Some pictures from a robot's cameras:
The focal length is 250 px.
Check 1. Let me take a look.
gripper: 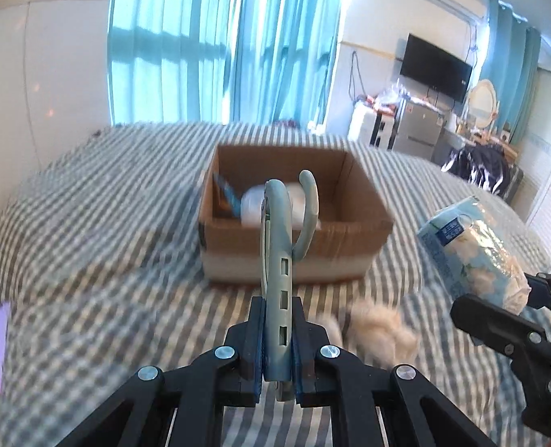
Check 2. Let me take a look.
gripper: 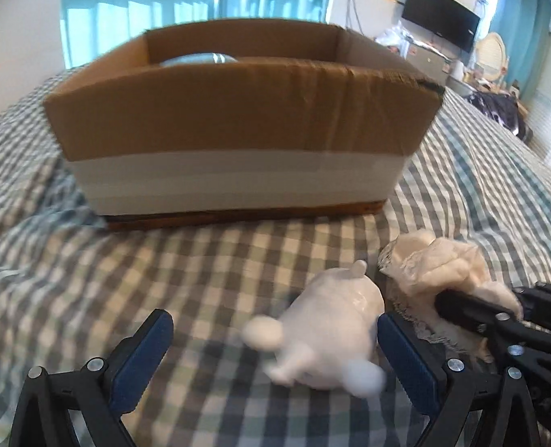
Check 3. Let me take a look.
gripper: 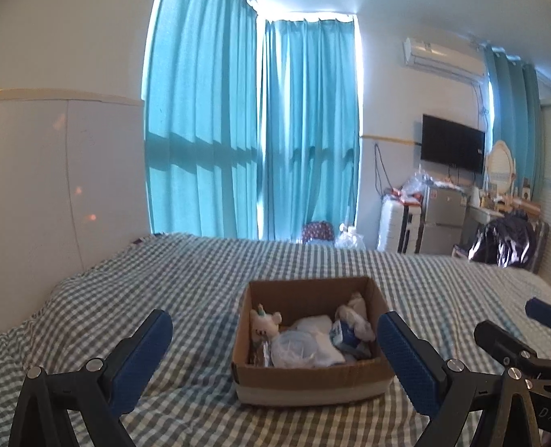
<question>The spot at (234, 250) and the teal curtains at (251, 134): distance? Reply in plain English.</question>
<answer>Looks like 1510 mm.</answer>
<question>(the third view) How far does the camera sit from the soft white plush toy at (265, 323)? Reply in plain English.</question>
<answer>It's about 365 mm away.</answer>
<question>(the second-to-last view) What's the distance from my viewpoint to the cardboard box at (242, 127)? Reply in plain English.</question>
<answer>I'd estimate 106 mm.</answer>
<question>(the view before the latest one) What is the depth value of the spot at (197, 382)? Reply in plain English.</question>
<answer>About 94 mm from the camera.</answer>
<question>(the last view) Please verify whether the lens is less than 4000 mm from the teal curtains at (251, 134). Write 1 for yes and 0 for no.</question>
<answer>1</answer>
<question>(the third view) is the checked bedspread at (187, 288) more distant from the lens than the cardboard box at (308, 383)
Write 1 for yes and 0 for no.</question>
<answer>1</answer>
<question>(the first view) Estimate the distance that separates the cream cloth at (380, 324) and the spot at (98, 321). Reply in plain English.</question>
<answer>About 314 mm apart.</answer>
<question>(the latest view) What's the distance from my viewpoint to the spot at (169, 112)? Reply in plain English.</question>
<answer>Around 960 mm.</answer>
